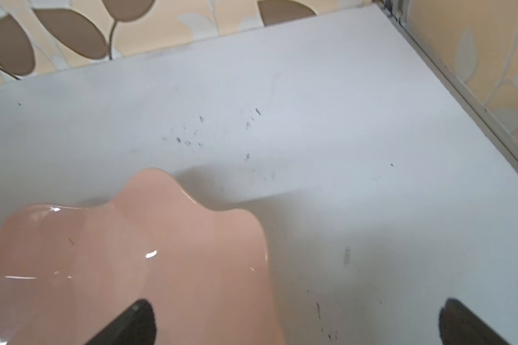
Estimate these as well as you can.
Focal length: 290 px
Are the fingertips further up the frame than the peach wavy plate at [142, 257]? no
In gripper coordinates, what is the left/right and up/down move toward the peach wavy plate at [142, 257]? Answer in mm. left: 130; down: 96
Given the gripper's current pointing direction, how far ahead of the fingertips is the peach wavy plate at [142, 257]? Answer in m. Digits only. 0.120
